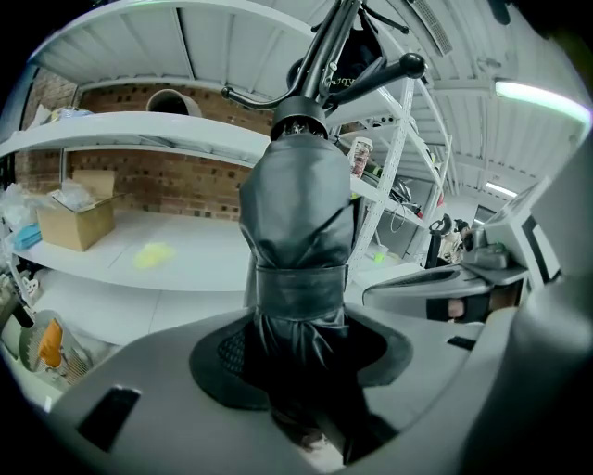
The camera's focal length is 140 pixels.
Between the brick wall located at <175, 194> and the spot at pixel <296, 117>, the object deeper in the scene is the brick wall located at <175, 194>.
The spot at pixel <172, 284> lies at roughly 13.0 inches from the camera.
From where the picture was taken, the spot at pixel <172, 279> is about 13.3 inches away.
